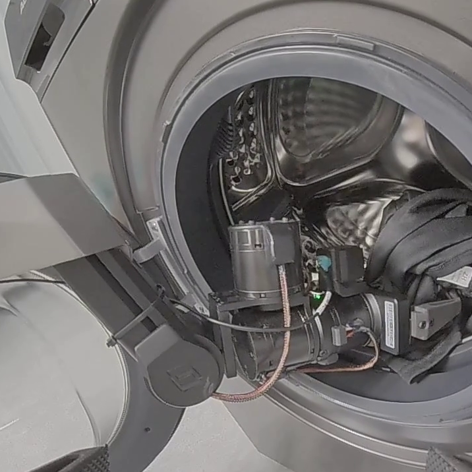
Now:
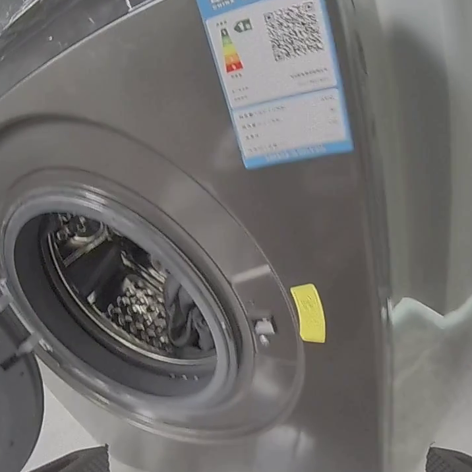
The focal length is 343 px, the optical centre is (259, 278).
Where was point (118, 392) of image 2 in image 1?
[296, 382]
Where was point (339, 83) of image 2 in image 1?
moved
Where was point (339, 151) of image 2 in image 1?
moved
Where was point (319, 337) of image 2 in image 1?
out of view
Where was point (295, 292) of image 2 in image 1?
out of view
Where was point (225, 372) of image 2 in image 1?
out of view
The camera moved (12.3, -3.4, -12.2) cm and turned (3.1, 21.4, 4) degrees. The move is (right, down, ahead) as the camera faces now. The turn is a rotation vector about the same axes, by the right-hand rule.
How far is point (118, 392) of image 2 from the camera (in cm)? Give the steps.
Same point in image 1: (296, 382)
Lens distortion: too large to triangulate
Depth by eye ≈ 47.5 cm
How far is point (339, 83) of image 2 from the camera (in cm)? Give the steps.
Same point in image 1: it moved, so can't triangulate
Depth by eye ≈ 16.5 cm
